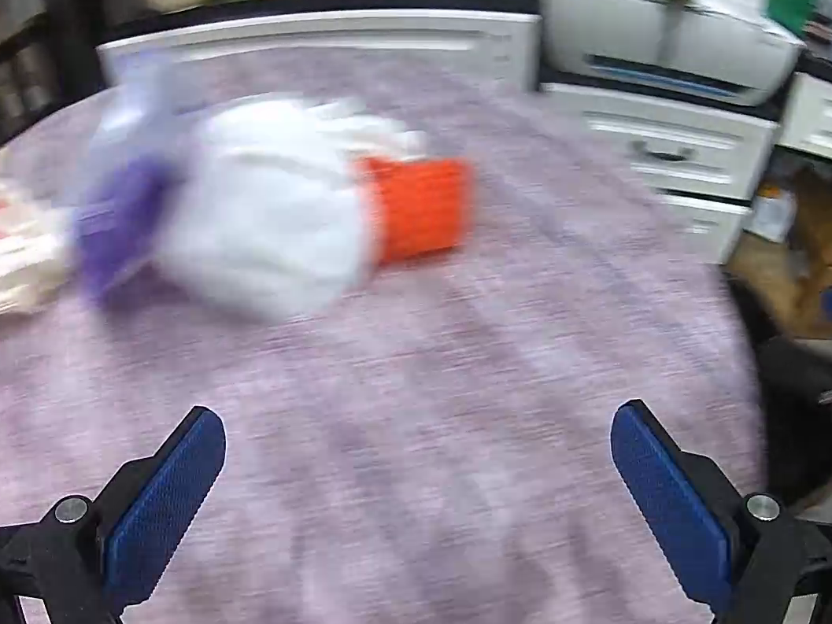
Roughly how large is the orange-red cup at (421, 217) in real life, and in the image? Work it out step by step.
Actual size ~ 5.4 cm
Edges: (413, 159), (428, 257)
Size in pixels = sqrt((428 - 413)**2 + (257 - 159)**2) = 99 px
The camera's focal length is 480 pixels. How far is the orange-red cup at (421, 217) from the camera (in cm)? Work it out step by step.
Depth = focal length * actual size / size in pixels = 480 * 5.4 / 99 = 26.2 cm
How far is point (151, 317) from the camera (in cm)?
23.7
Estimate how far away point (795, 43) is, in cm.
50.0
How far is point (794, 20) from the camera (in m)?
0.557
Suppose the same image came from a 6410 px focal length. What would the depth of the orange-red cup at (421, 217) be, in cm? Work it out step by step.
Depth = focal length * actual size / size in pixels = 6410 * 5.4 / 99 = 349.6 cm
